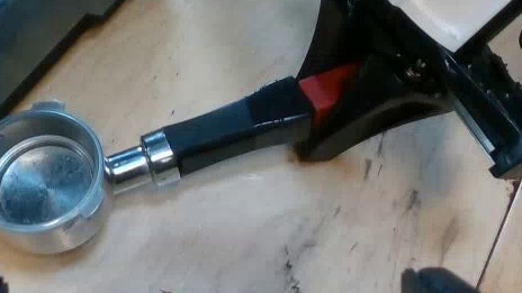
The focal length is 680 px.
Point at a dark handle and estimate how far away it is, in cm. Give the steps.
Pixel: (272, 117)
Edges: (176, 157), (310, 102)
Size in the image = sqrt((310 - 176)^2 + (157 - 102)^2) = 145 px
True size ≈ 6.7 cm
Depth = focal length * true size / size in the image = 680 * 6.7 / 145 = 31.4 cm
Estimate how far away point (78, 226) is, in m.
0.298
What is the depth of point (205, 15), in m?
0.411
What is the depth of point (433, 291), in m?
0.106
